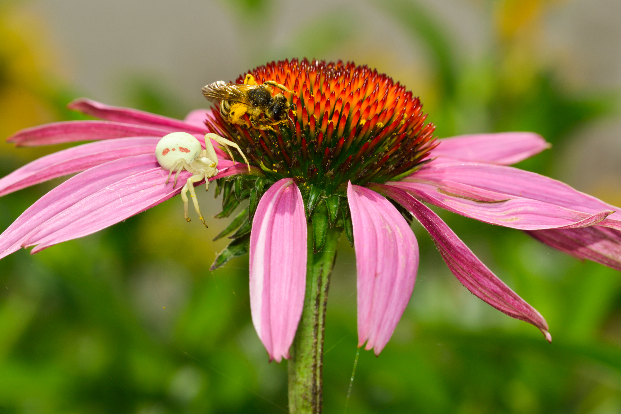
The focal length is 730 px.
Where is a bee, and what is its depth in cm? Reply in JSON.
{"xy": [250, 102], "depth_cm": 10.8}
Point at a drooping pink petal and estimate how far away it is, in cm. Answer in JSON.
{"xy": [498, 206], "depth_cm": 10.3}
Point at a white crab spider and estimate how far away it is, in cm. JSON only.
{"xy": [191, 162], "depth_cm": 10.2}
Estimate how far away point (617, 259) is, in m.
0.110
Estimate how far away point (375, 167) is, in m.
0.110
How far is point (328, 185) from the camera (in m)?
0.107
